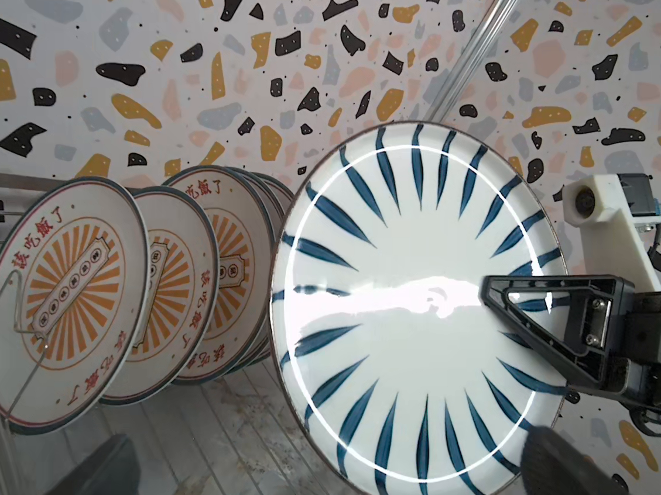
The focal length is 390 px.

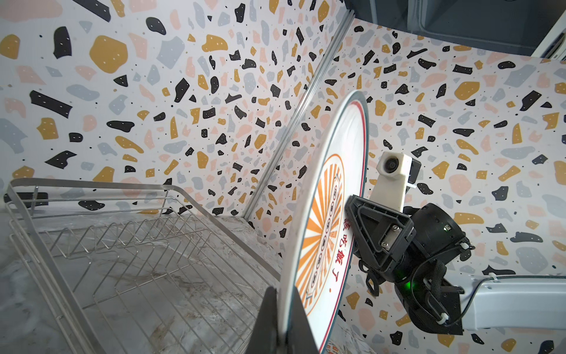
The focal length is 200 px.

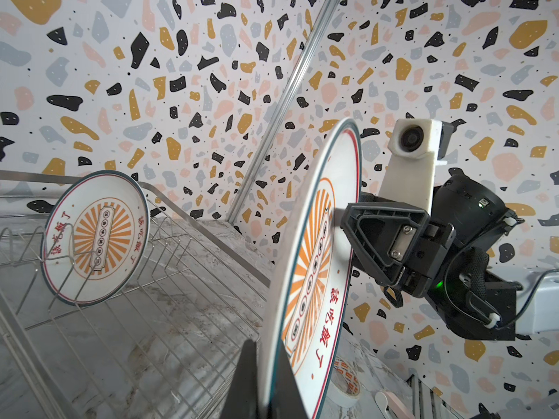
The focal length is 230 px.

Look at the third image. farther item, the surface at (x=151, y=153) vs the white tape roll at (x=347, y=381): the surface at (x=151, y=153)
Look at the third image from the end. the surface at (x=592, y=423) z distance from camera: 64.1 cm
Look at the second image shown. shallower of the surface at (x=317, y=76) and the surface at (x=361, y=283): the surface at (x=361, y=283)
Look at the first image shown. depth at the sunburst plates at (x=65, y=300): 30.8 cm
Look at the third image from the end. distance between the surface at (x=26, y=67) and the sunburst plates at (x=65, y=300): 25.8 cm
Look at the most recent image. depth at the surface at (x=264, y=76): 74.1 cm
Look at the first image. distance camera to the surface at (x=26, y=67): 40.1 cm
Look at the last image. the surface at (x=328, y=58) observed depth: 81.6 cm
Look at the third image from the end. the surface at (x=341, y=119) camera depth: 69.8 cm
